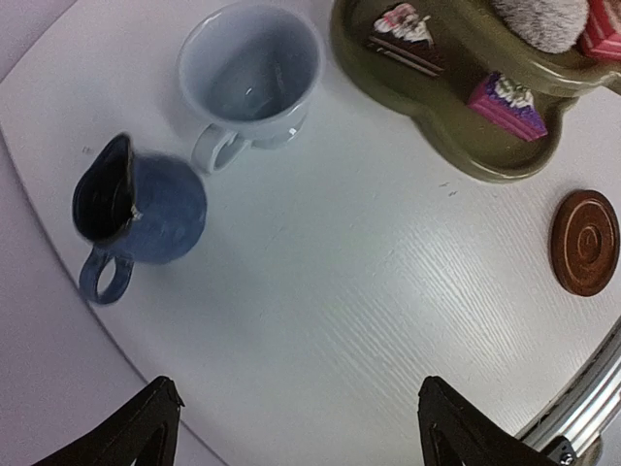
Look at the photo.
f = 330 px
**Question:** the fingertips are the origin. camera axes are x right, y down, z forward. where is the coconut ball, in mm?
**Answer:** (124, -153, 16)

**Question:** Describe the white cup's position with the gripper's fingertips as the reference point: three values x, y, z in mm, camera axes x right, y down, z forward.
**Answer:** (-36, -171, 123)

